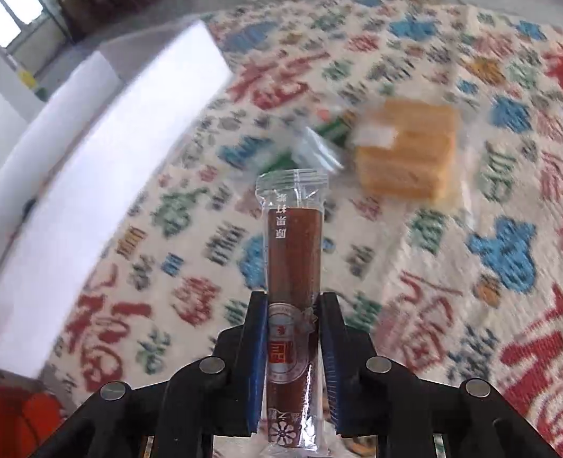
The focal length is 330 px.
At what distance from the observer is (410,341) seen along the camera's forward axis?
7.76 inches

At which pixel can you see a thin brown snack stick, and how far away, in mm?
(295,291), 114 mm

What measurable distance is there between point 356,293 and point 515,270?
12.1 cm

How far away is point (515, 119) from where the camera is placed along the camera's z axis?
243 mm

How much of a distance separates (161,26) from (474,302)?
494mm

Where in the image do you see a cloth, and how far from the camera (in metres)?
[559, 238], 0.183 metres

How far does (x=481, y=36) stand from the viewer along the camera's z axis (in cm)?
31.0

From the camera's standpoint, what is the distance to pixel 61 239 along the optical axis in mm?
290

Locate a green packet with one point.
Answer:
(320,138)

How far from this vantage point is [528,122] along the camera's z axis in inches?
9.28

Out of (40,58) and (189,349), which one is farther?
(40,58)

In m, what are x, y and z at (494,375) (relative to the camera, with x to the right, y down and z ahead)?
(0.138, 0.097, 0.164)

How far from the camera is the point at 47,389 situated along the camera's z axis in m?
0.275

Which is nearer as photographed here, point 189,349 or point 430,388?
point 430,388

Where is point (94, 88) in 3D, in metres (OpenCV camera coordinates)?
(-0.365, -0.267, 0.516)

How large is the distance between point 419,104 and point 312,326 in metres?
0.202

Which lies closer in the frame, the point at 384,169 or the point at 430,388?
the point at 430,388

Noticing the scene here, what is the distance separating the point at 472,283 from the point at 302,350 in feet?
0.509

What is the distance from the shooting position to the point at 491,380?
16.3 cm

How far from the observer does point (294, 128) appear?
0.330m
